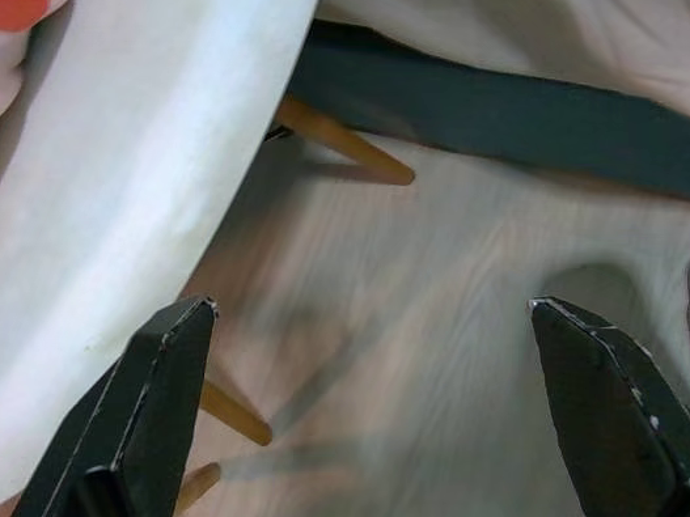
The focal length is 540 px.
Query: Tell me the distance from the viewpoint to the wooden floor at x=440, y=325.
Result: Around 0.685 meters
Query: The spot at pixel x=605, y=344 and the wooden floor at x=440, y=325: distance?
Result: Around 0.608 meters
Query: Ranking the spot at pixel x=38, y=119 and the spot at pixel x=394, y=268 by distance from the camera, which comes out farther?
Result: The spot at pixel x=394, y=268
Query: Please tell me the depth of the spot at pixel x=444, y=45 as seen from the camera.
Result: Around 0.446 meters
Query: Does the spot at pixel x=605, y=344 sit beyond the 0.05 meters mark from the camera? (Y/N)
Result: Y
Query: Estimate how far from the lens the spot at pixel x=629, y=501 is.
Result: Around 0.077 meters
